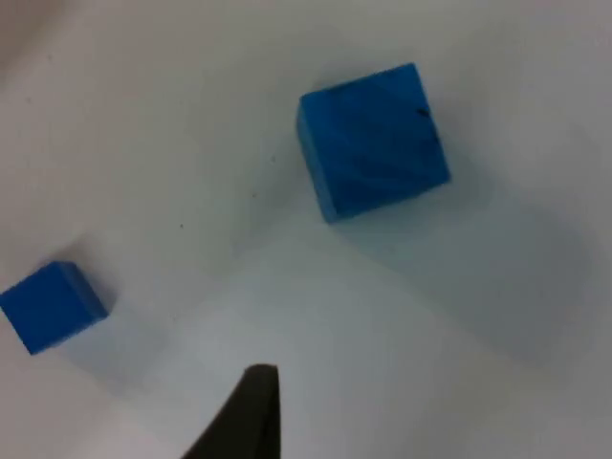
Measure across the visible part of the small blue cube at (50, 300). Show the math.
Physical size ≈ 3.0 cm
Edges: (33, 273), (72, 335)
Size in the image = √((72 - 33)² + (335 - 273)²) = 73 px
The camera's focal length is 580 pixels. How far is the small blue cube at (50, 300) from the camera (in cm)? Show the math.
Depth = focal length × physical size / size in the image = 580 × 3.0 / 73 = 23.8 cm
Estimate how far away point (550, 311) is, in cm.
28.5
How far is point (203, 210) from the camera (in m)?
0.27
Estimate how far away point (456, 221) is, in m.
0.28
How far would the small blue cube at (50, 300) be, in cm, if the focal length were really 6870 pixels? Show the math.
Depth = focal length × physical size / size in the image = 6870 × 3.0 / 73 = 282.3 cm
